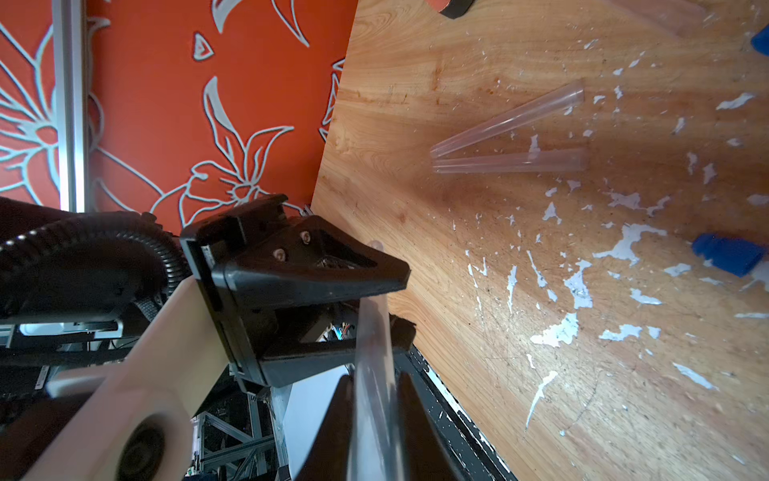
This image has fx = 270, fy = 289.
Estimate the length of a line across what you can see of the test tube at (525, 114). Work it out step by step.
Real size ≈ 15.0 cm
Edges: (431, 155), (583, 90)
Size in pixels = √((583 − 431)² + (155 − 90)²) = 165 px
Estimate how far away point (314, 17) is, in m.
0.562
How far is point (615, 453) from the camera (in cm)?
16.8
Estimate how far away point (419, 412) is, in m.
0.075
